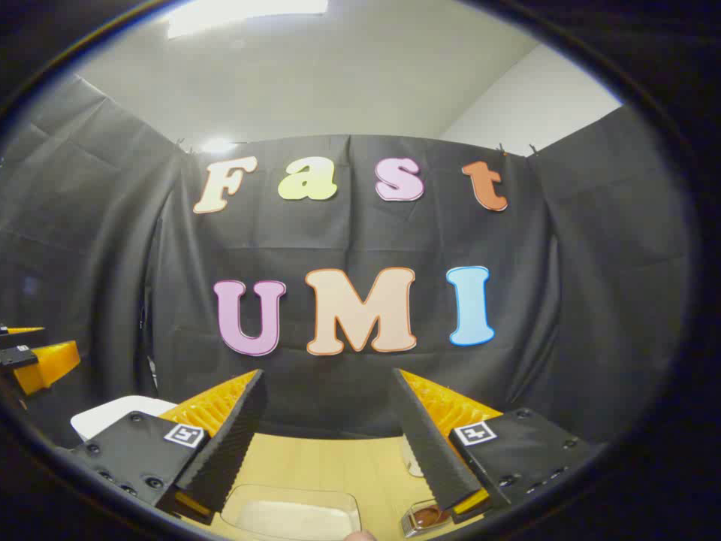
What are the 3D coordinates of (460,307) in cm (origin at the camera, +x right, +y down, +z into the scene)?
(25.1, 10.3, 56.2)

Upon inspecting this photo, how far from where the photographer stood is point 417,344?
535 millimetres

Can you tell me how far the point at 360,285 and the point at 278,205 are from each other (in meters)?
0.329

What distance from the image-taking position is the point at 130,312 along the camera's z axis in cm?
45.1

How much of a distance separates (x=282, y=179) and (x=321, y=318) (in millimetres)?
456

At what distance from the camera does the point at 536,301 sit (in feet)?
1.822

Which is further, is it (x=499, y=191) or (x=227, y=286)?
(x=499, y=191)

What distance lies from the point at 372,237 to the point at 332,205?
0.478 ft

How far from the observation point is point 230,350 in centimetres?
51.2

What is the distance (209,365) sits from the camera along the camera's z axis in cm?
49.5

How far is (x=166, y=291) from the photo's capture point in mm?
523

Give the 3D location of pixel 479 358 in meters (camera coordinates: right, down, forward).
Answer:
(0.316, 0.251, 0.534)

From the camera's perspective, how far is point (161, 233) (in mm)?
546

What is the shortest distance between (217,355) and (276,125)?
1167mm

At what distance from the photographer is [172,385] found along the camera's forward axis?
466 mm

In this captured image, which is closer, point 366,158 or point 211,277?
point 211,277

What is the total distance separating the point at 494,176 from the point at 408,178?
1.003 feet

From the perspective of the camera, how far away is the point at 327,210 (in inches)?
23.79

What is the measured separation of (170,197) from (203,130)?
0.617 metres

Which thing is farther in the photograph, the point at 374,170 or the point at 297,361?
the point at 374,170

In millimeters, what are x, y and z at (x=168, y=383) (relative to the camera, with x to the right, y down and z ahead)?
(-557, 385, 466)
